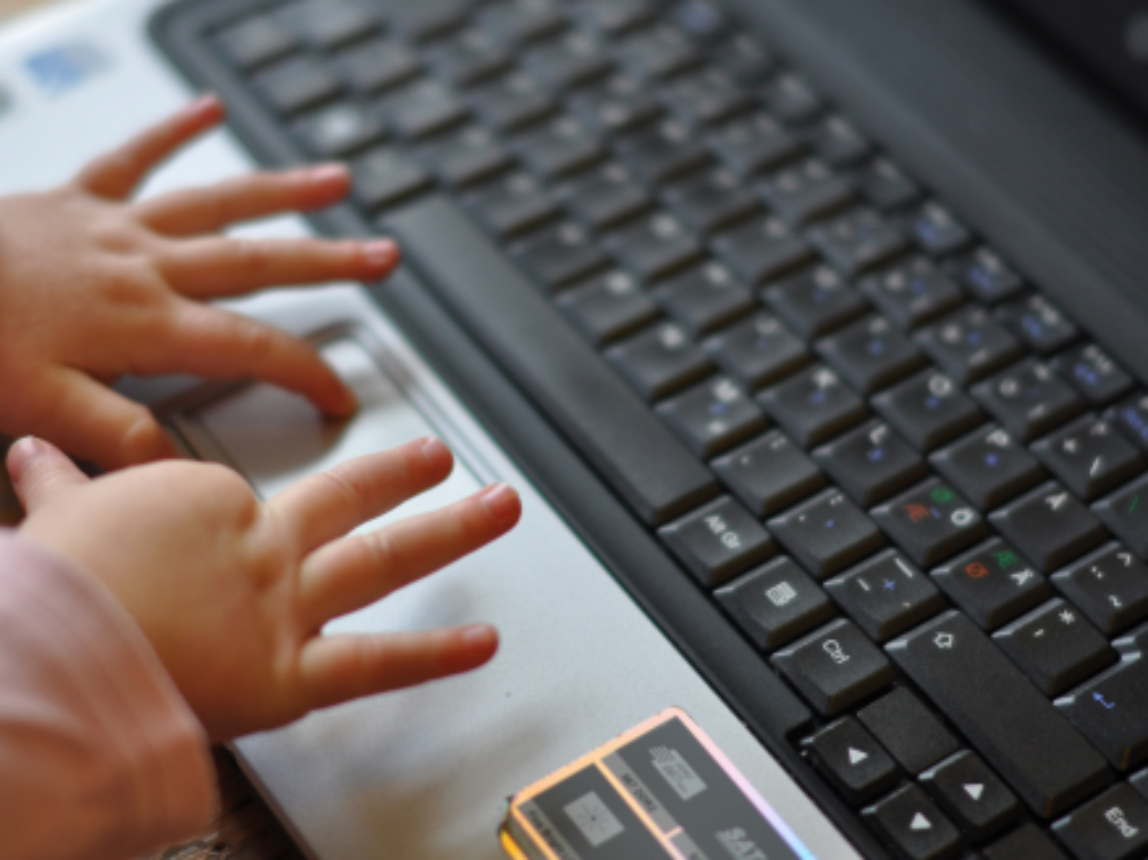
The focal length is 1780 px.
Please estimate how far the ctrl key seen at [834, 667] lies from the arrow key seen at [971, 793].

2.8 cm

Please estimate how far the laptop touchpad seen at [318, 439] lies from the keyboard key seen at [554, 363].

4.5 cm

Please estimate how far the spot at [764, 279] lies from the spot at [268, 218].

9.7 cm

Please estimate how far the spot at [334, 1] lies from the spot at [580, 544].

13.8 cm

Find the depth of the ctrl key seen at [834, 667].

28.3 cm

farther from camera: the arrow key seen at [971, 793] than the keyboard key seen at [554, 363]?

nope

